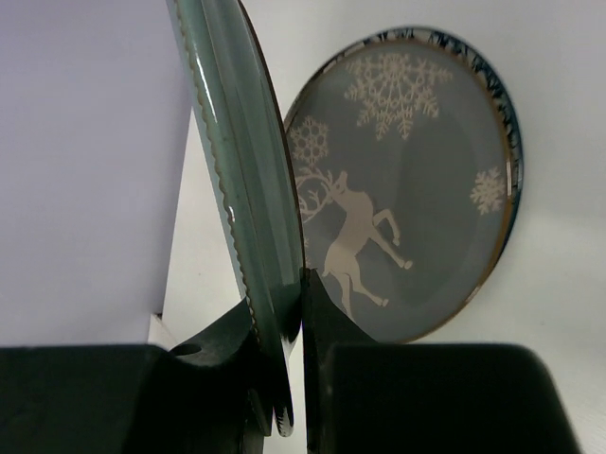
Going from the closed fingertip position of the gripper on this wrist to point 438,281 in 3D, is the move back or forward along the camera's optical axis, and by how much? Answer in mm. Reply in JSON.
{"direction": "forward", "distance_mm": 79}

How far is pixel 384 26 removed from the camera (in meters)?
0.30

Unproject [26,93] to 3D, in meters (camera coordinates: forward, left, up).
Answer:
(0.447, 0.337, 0.165)

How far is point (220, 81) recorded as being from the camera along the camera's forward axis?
7.5 centimetres

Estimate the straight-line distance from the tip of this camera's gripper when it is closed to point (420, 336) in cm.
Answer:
13.0

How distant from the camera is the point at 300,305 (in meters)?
0.11

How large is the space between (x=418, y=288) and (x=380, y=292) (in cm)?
3.2

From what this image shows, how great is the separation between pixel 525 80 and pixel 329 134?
13.8cm

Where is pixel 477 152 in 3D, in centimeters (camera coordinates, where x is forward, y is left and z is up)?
(20.7, -9.6, 4.3)

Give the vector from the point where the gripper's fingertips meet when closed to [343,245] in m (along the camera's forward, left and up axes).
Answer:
(0.144, -0.035, 0.007)

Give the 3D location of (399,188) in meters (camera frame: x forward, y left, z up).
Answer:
(0.255, -0.064, 0.028)

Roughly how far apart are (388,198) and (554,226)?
100 mm

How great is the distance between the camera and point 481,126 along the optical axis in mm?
204

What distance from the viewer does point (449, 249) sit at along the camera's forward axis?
0.22 m

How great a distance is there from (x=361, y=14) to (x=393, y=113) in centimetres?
12.3

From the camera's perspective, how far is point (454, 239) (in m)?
0.22

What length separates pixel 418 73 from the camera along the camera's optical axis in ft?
0.77

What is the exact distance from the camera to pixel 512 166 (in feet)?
0.63

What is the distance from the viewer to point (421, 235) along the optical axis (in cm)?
24.0

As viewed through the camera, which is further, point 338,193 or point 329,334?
point 338,193

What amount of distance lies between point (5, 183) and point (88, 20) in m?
0.23

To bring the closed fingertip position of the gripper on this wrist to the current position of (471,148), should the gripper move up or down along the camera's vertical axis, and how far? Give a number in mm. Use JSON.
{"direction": "up", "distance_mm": 65}

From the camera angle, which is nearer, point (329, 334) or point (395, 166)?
point (329, 334)

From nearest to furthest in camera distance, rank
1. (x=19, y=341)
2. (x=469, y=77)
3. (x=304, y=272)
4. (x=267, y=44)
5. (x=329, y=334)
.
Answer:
(x=329, y=334) → (x=304, y=272) → (x=469, y=77) → (x=267, y=44) → (x=19, y=341)

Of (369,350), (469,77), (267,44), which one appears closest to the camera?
(369,350)

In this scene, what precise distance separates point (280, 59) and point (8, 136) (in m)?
0.34

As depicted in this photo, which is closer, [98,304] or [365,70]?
[365,70]
